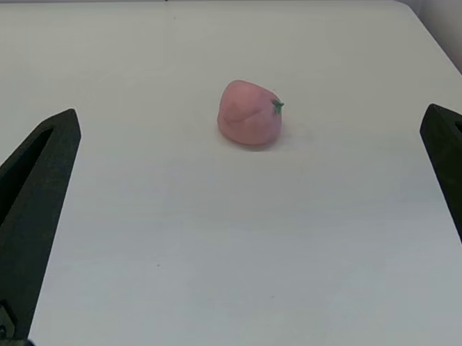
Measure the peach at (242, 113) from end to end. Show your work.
Actual span ~ 5.5 cm
Edges: (219, 108), (281, 122)
Span in the image = sqrt((281 - 219)**2 + (122 - 108)**2) = 64 px
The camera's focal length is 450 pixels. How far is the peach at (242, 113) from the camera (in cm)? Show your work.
Distance from the camera = focal length * actual span / span in the image = 450 * 5.5 / 64 = 38.7 cm
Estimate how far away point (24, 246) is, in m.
0.087
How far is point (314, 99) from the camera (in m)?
0.451
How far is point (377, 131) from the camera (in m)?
0.408
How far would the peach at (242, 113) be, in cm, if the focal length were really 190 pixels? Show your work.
Distance from the camera = focal length * actual span / span in the image = 190 * 5.5 / 64 = 16.3 cm
